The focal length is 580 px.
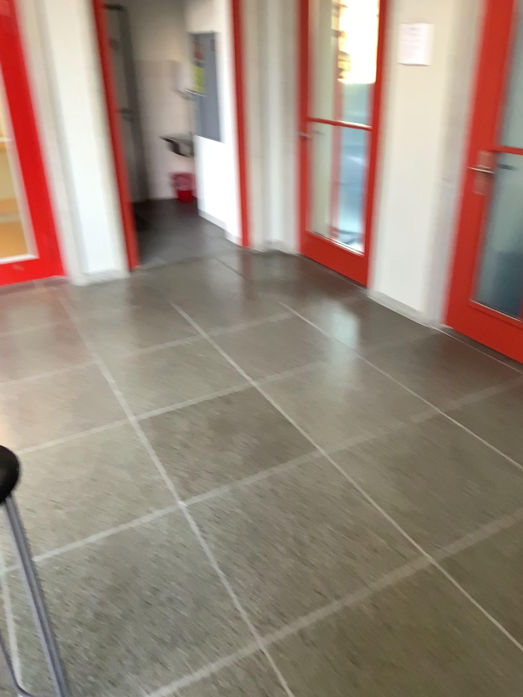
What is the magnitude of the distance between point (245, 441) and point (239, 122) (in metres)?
3.10

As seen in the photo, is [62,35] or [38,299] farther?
[38,299]

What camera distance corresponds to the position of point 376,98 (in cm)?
381

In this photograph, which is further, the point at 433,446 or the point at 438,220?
the point at 438,220

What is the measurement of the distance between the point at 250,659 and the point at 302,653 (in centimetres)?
16

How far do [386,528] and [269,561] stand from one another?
1.53 feet

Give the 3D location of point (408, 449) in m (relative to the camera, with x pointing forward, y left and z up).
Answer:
(2.62, -0.66, -0.46)

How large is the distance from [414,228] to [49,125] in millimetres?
2639

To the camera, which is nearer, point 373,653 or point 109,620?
point 373,653

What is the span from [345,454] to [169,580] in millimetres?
966

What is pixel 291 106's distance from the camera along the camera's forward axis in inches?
183

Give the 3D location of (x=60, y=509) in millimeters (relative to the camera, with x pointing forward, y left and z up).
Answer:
(2320, 808, -649)

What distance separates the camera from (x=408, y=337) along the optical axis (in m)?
3.60

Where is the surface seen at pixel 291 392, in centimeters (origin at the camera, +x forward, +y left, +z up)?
(306, -15, -24)

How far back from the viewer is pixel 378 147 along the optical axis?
152 inches

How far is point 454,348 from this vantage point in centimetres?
345

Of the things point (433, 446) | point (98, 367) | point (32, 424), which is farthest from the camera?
point (98, 367)

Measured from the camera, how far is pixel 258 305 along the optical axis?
4.11 m

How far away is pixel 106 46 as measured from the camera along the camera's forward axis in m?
4.09

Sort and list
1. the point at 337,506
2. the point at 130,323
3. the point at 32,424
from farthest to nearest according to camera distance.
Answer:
the point at 130,323 > the point at 32,424 > the point at 337,506

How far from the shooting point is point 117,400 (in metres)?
3.03

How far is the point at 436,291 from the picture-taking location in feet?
11.8

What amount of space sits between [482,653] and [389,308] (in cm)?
256
